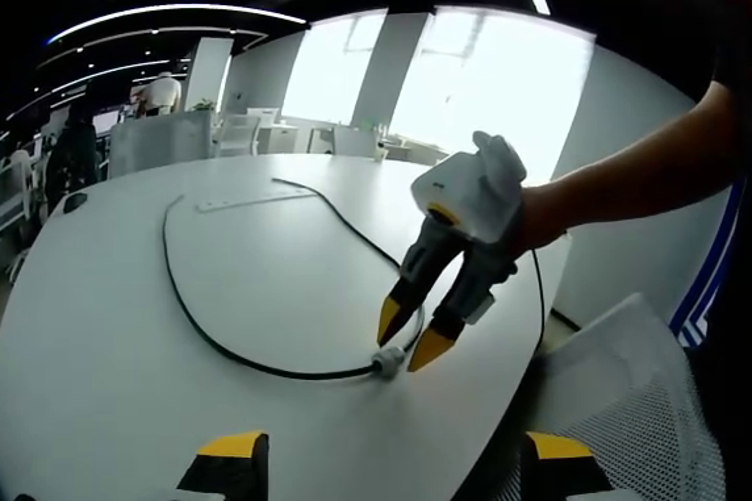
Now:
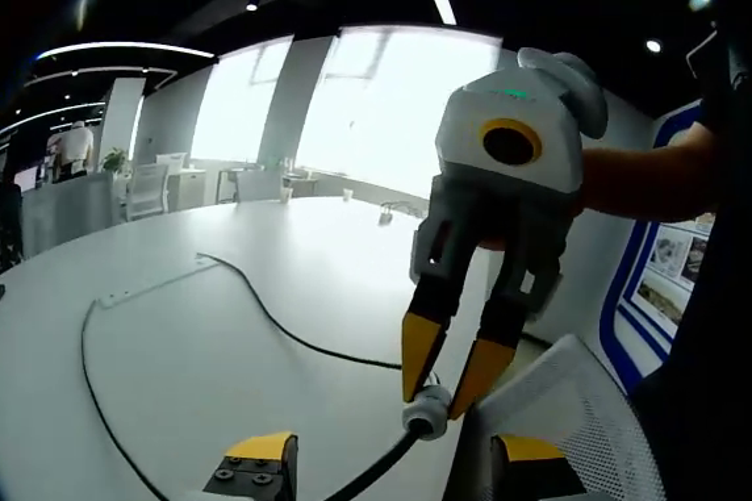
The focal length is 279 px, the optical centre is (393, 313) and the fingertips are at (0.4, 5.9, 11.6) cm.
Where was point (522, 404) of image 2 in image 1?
[586, 354]
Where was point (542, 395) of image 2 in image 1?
[604, 348]
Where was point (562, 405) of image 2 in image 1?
[624, 362]
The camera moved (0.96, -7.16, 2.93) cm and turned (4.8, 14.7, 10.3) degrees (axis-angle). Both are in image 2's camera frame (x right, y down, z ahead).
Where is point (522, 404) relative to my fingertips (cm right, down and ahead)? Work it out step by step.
Same point in image 1: (586, 354)
Lens distortion: too large to triangulate
Depth by eye ≈ 30.9 cm
Right of the camera ≈ 16.2 cm
Down from the camera ≈ 11.4 cm
Offset = (right, down, depth) - fingertips = (16.2, 11.4, 30.9) - (0.4, 5.9, 11.6) = (15.8, 5.5, 19.3) cm
Between the fingers? no
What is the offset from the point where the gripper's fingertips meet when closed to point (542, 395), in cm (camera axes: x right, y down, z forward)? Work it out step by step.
Same point in image 1: (604, 348)
Lens distortion: too large to triangulate
Depth by eye ≈ 28.8 cm
Right of the camera ≈ 17.7 cm
Down from the camera ≈ 9.8 cm
Offset = (right, down, depth) - fingertips = (17.7, 9.8, 28.8) - (0.4, 5.9, 11.6) = (17.3, 3.9, 17.2) cm
Between the fingers? no
